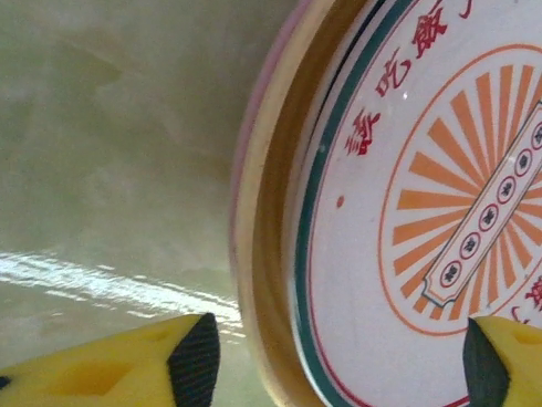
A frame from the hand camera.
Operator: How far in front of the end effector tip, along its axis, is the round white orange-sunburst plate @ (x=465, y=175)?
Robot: The round white orange-sunburst plate @ (x=465, y=175) lies ahead of the gripper tips, along the gripper axis, by 2.4 in.
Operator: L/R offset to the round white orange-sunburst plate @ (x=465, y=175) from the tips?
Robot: To be in line with the round white orange-sunburst plate @ (x=465, y=175), the fingertips should slide 1.6 in to the right.
